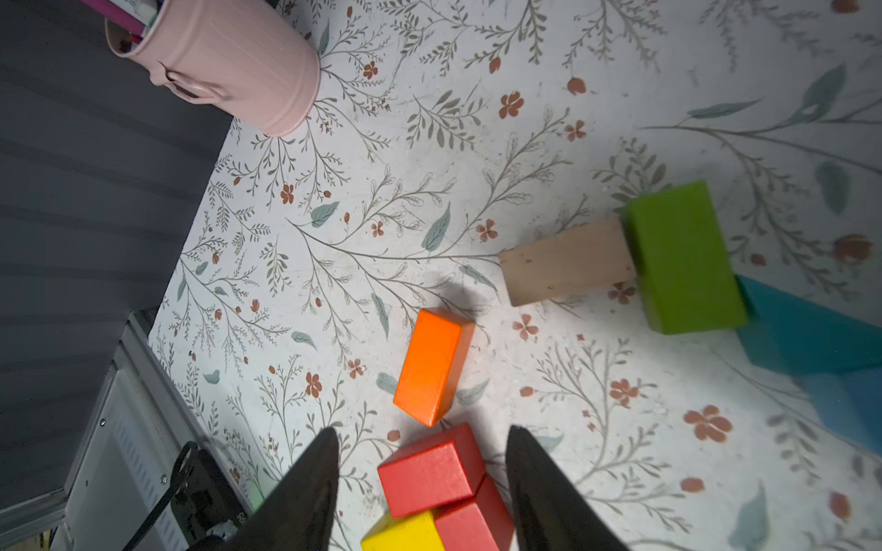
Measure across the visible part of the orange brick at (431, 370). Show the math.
Real size ≈ 6.2 cm
Opposite edges: (417, 420), (449, 313)
Size in pixels = √((449 − 417)² + (420 − 313)²) = 112 px
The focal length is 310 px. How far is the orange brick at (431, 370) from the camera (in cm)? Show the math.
Depth = focal length × real size / size in pixels = 310 × 6.2 / 112 = 17.2 cm
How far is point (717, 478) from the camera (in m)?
0.147
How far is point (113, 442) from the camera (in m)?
0.384
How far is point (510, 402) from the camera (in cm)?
18.9
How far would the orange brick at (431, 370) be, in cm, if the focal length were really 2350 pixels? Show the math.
Depth = focal length × real size / size in pixels = 2350 × 6.2 / 112 = 130.1 cm
